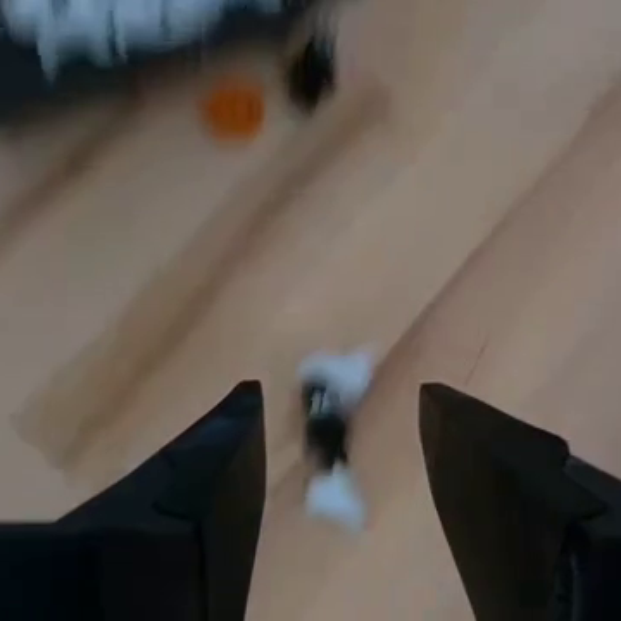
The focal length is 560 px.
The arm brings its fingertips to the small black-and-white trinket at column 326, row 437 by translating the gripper 0.1 cm to the left, 6.6 cm down and 9.6 cm forward.
